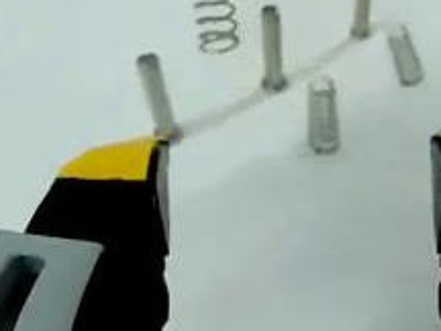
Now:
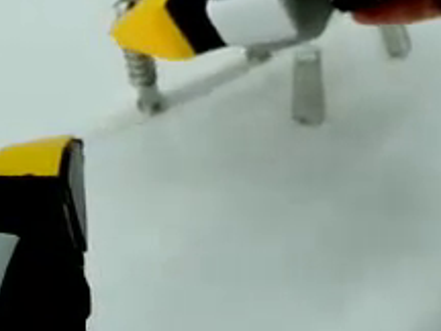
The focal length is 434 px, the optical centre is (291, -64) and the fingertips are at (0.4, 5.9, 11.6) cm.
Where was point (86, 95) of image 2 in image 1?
[102, 125]
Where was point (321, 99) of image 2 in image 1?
[335, 128]
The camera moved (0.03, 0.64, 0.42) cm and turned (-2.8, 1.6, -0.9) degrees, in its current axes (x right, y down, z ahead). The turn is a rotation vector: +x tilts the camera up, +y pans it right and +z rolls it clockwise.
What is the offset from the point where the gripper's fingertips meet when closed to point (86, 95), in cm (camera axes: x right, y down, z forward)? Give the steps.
Match in image 1: (102, 125)
Lens distortion: too large to triangulate
Estimated depth ~ 22.5 cm
Right of the camera ~ -12.2 cm
Down from the camera ~ 9.4 cm
Offset = (right, down, depth) - fingertips = (-12.2, 9.4, 22.5) - (0.4, 5.9, 11.6) = (-12.6, 3.5, 10.9) cm
Would the fingertips close on that exact spot? no
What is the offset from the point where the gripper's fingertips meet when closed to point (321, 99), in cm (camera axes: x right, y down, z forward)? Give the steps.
Match in image 1: (335, 128)
Lens distortion: too large to triangulate
Estimated depth ~ 22.7 cm
Right of the camera ~ 1.6 cm
Down from the camera ~ 8.9 cm
Offset = (right, down, depth) - fingertips = (1.6, 8.9, 22.7) - (0.4, 5.9, 11.6) = (1.2, 3.0, 11.1) cm
Would the fingertips close on that exact spot? no
